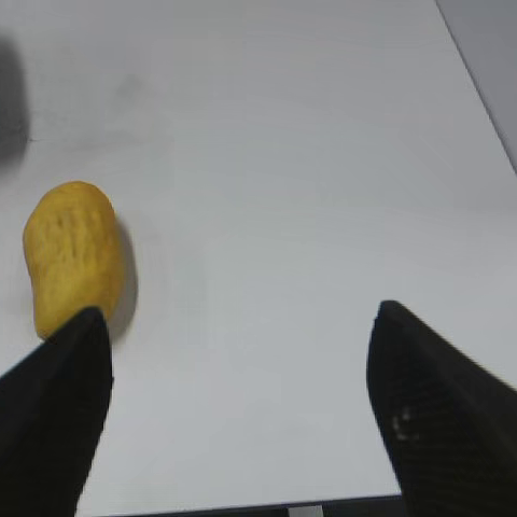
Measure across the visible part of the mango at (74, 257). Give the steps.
Physical size ~ 5.9 cm
Edges: (27, 265), (122, 250)
Apparent size = sqrt((122 - 27)**2 + (265 - 250)**2) = 96 px
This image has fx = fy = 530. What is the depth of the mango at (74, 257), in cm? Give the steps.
Distance = focal length * physical size / apparent size = 530 * 5.9 / 96 = 32.6 cm
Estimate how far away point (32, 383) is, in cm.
8.6
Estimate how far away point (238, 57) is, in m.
0.528
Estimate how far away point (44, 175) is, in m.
0.431
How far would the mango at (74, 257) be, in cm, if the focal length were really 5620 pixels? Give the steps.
Distance = focal length * physical size / apparent size = 5620 * 5.9 / 96 = 345.4 cm
